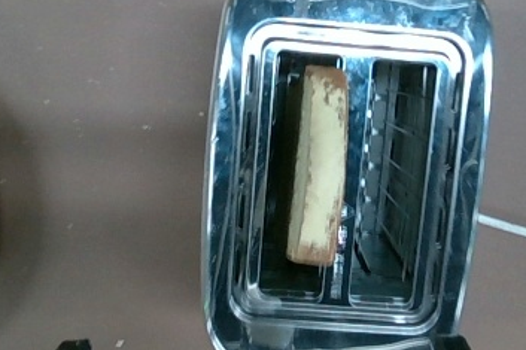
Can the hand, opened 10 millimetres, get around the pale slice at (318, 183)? no
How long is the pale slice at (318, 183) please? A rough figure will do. 99 millimetres.
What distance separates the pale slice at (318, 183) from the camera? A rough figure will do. 274 millimetres from the camera.
